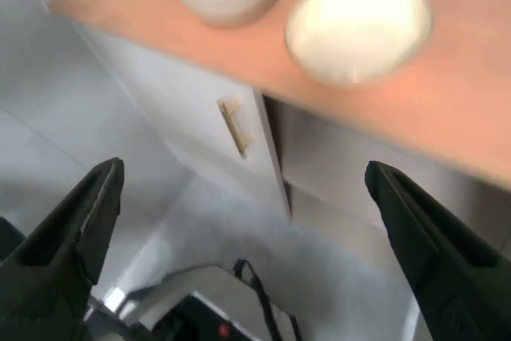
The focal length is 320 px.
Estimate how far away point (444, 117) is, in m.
0.295
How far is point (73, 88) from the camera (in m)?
0.680
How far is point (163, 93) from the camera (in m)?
0.653
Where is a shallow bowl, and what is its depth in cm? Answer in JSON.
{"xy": [358, 34], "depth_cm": 35.0}
